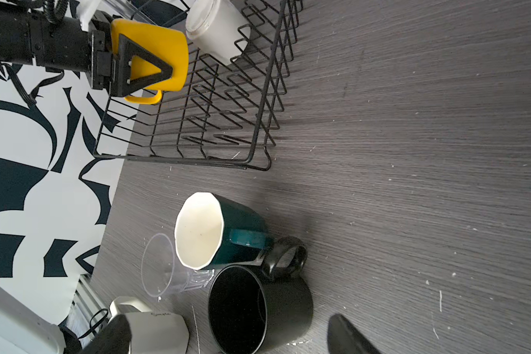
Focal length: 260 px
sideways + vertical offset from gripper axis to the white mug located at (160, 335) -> 11 centimeters to the left and 27 centimeters down
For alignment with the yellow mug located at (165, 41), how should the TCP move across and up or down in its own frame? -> 9 centimeters to the left and 9 centimeters up
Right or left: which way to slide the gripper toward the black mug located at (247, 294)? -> right
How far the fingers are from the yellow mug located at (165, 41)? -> 35 centimeters
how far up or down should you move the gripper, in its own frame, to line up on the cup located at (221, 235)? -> 9 centimeters down
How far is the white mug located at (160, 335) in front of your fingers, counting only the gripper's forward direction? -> 17 centimeters
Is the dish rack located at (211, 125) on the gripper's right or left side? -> left
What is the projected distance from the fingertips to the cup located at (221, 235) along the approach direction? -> 16 centimeters
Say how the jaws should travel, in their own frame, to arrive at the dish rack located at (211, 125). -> 4 centimeters to the left, 4 centimeters down and 42 centimeters forward
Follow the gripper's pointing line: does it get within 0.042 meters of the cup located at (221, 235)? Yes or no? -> no
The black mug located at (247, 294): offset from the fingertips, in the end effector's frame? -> 2 centimeters to the right, 18 centimeters down and 17 centimeters forward
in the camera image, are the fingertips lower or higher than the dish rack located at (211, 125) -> lower
